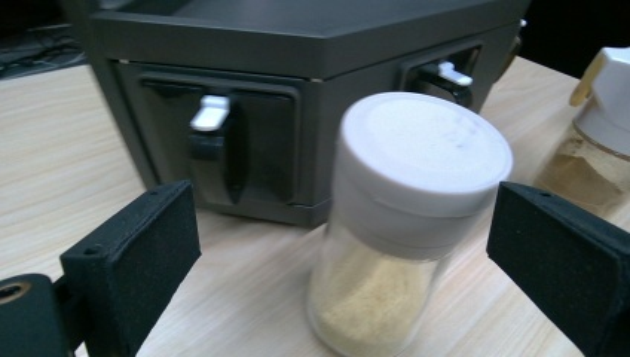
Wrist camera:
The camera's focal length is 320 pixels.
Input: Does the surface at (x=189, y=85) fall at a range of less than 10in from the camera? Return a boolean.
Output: true
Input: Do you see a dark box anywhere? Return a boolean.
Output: true
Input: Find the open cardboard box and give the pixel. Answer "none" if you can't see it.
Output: none
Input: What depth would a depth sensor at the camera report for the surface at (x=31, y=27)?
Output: 79.4in
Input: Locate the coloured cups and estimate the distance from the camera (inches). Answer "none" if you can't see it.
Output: none
